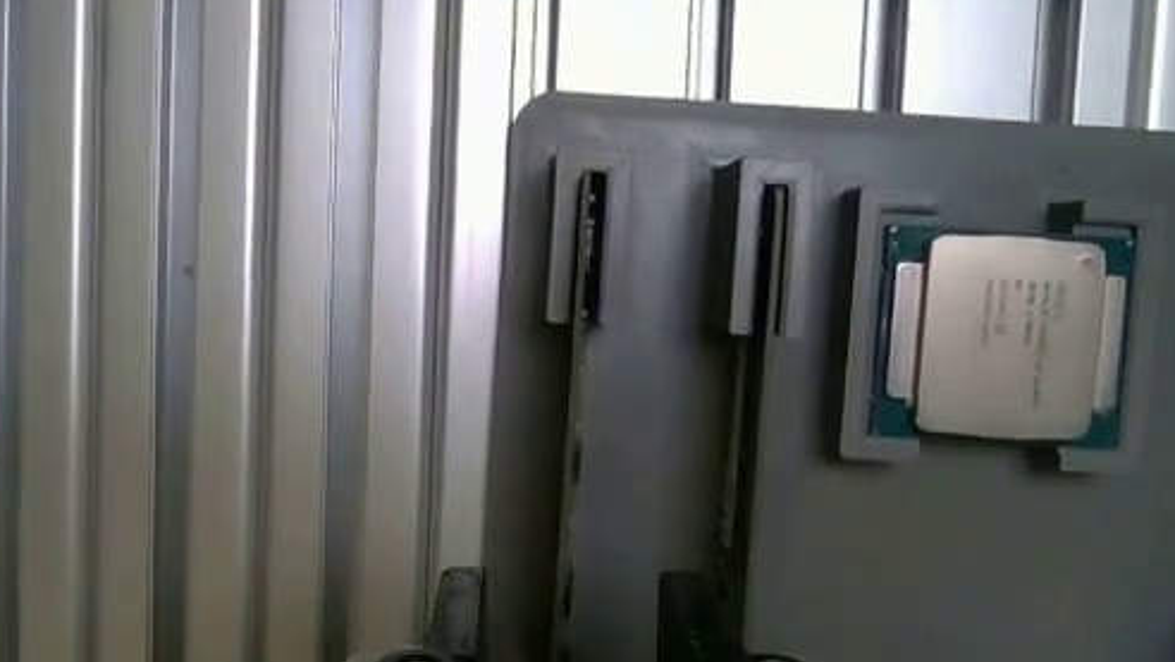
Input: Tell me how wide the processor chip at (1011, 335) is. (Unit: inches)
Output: It measures about 1.5 in.
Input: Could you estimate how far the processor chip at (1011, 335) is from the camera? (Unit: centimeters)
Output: Estimated at 19.5 cm.
